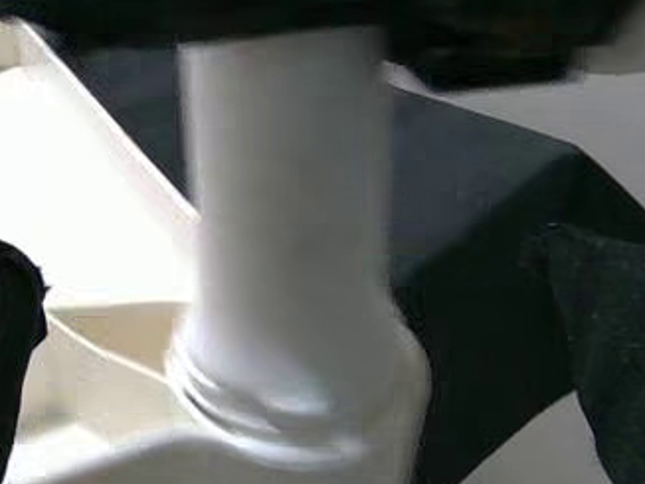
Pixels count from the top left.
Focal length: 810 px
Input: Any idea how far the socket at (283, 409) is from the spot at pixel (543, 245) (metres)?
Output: 0.07
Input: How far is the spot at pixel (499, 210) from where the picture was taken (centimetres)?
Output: 29
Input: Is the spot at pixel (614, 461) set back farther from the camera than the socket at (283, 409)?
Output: No.
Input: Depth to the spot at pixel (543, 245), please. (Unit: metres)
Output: 0.11
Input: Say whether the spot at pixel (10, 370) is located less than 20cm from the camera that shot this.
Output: Yes.
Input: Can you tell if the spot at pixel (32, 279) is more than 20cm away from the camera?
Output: No.
